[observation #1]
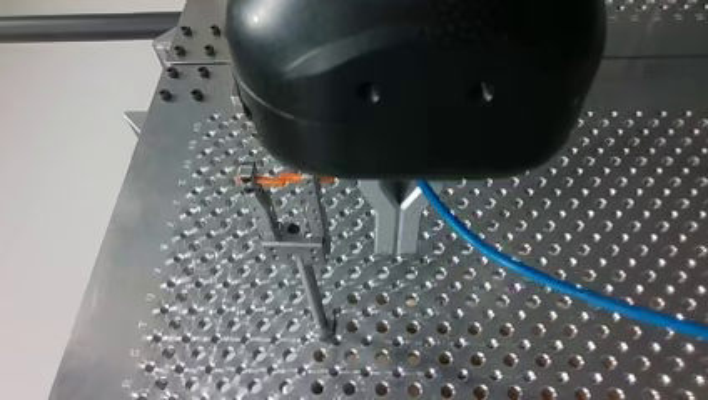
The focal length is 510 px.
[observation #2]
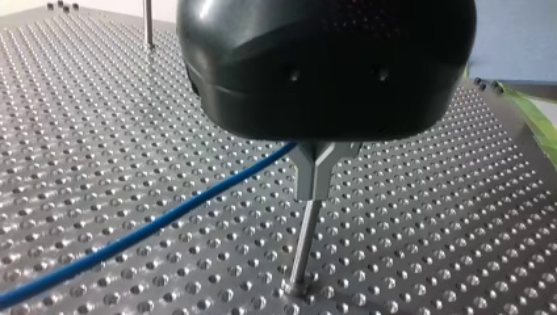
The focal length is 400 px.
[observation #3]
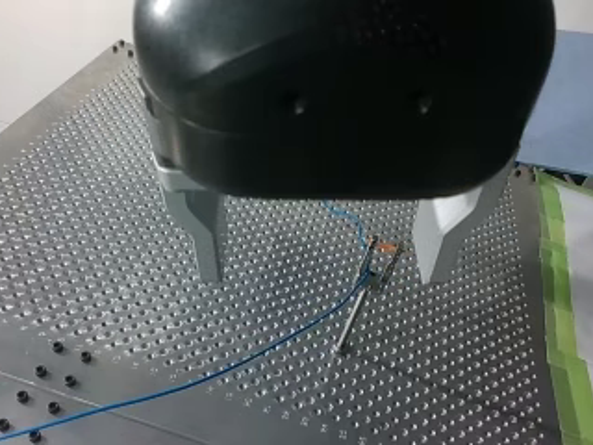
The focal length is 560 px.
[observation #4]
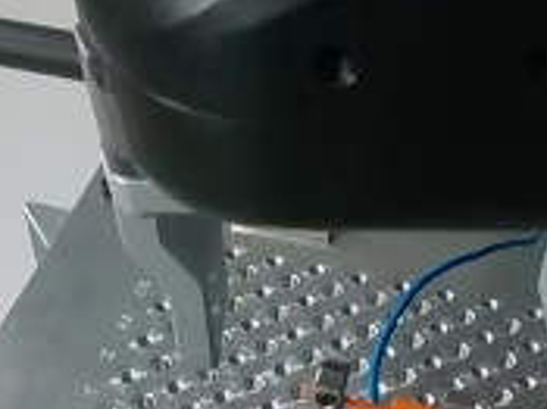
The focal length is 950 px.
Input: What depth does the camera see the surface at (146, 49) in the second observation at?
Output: The camera is 0.596 m from the surface at (146, 49) in the second observation.
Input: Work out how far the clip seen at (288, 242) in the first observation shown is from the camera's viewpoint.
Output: The depth is 0.233 m.
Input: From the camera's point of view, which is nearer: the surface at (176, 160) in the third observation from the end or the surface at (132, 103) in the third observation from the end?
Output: The surface at (176, 160) in the third observation from the end, it seems.
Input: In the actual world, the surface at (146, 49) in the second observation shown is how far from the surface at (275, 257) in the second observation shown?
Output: 0.449 m or so.
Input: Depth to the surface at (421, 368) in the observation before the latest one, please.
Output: About 0.642 m.
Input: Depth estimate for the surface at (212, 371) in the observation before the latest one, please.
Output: Depth: 0.576 m.
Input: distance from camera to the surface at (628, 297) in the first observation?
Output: Somewhere near 0.338 m.
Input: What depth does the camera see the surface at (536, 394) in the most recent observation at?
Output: Around 0.380 m.
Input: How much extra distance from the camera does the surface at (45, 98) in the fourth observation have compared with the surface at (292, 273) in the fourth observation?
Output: Just about 1.299 m.
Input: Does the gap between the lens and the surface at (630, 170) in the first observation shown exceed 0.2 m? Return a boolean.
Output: True
